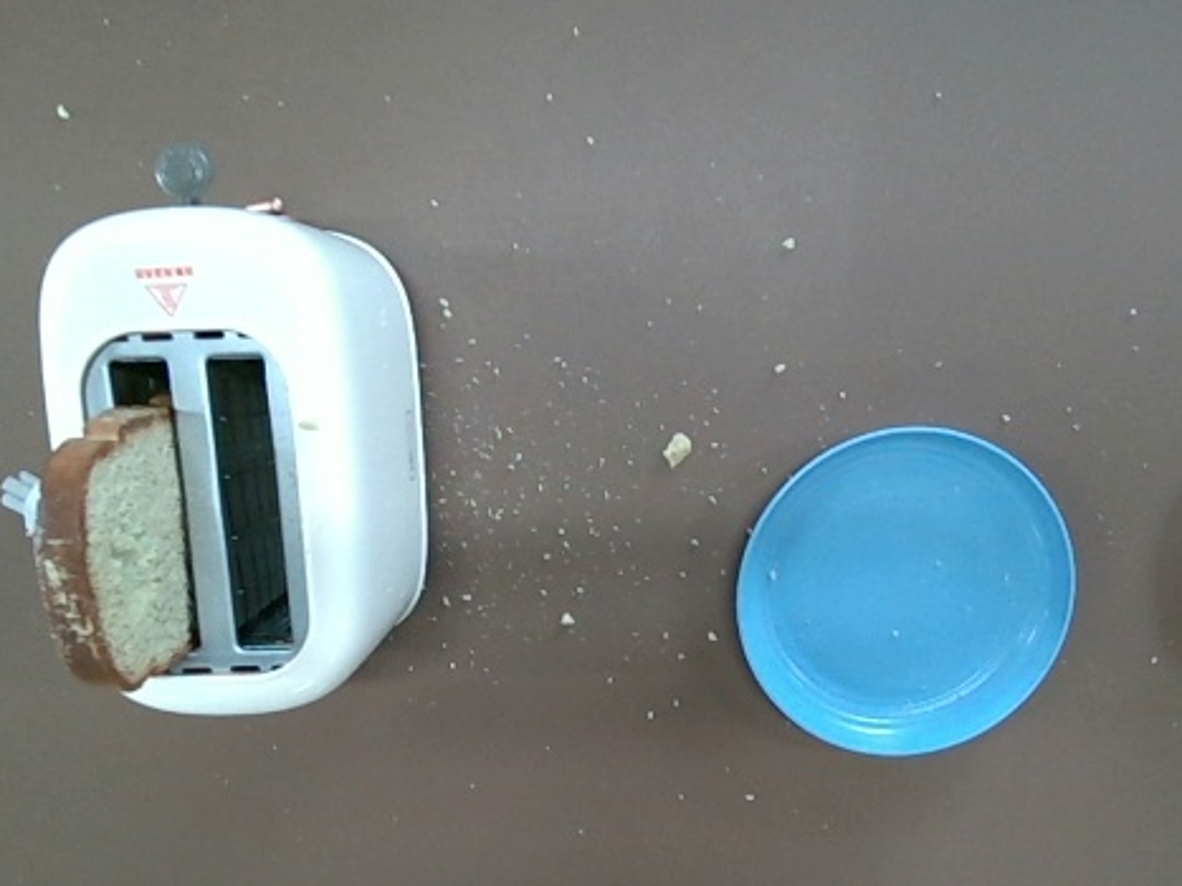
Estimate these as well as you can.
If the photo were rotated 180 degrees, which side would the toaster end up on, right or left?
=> right
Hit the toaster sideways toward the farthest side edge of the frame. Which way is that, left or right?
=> right
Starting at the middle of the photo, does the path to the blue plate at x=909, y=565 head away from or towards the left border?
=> away from
